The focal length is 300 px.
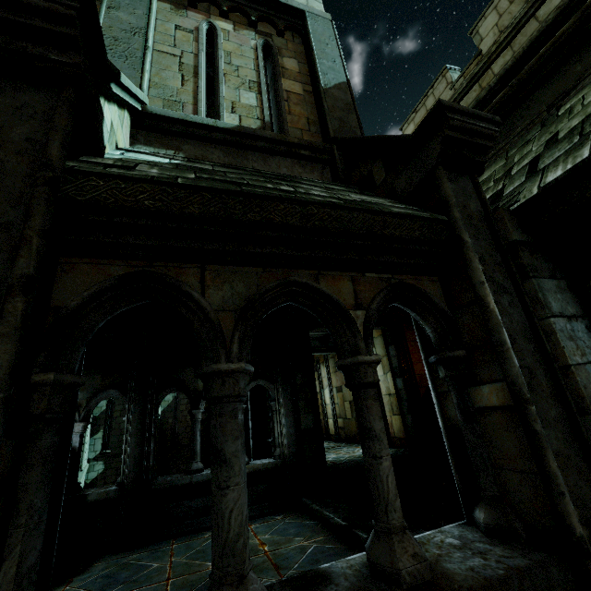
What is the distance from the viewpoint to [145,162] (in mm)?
2381

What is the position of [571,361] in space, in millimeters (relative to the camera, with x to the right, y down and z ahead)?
(1913, 458, 2051)

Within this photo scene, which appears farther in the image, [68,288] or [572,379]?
[572,379]

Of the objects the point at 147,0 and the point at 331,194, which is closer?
the point at 331,194

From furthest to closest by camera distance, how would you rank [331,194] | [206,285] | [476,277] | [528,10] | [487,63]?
[487,63] → [528,10] → [331,194] → [476,277] → [206,285]

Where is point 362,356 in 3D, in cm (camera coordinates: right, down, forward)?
(47, 43, 206)

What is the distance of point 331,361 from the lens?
43.8 ft

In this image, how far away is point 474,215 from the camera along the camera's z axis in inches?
102

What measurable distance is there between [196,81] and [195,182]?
359 centimetres

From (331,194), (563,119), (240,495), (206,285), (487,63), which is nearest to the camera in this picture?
(240,495)

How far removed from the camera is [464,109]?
255 centimetres

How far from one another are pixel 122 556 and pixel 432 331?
248 inches

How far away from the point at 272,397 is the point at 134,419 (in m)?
3.03

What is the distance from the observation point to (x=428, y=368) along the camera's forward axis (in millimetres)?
2691

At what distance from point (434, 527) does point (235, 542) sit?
4.44 meters

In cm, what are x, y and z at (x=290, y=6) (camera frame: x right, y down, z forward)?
(-10, -550, 563)

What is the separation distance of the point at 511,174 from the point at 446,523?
5.02m

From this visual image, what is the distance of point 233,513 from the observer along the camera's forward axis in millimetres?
1545

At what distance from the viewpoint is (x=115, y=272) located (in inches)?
70.1

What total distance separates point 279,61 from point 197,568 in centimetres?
821

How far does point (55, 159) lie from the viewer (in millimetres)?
1522

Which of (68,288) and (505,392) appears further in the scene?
(505,392)

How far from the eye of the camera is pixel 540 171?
2.56 metres
